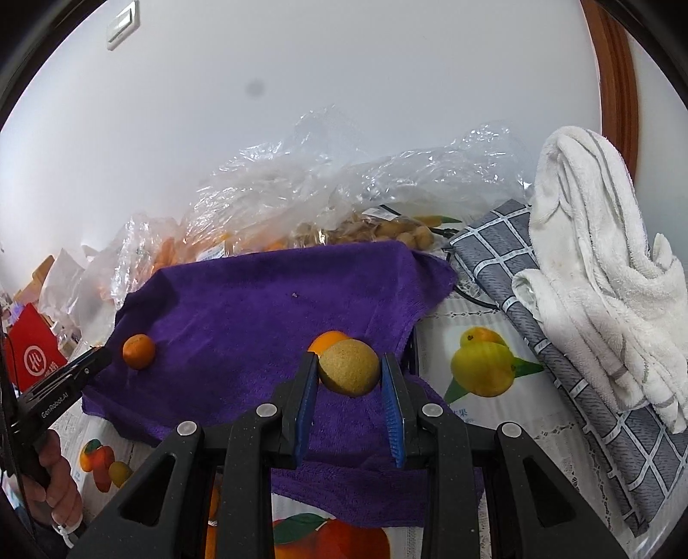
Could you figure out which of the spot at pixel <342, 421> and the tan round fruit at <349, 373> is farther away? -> spot at pixel <342, 421>
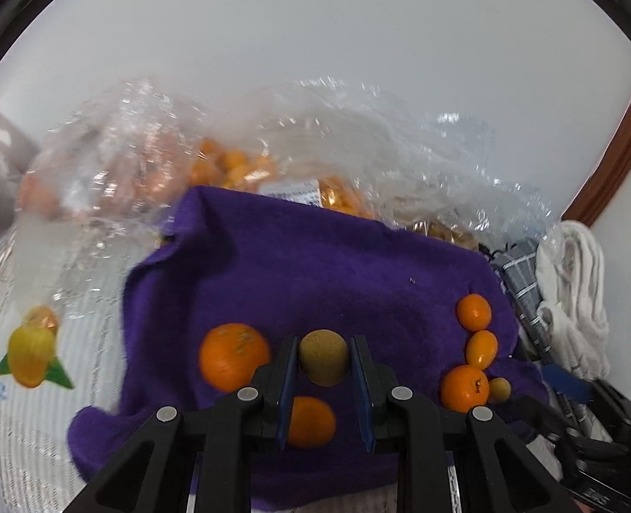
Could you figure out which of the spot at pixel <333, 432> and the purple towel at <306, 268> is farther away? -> purple towel at <306, 268>
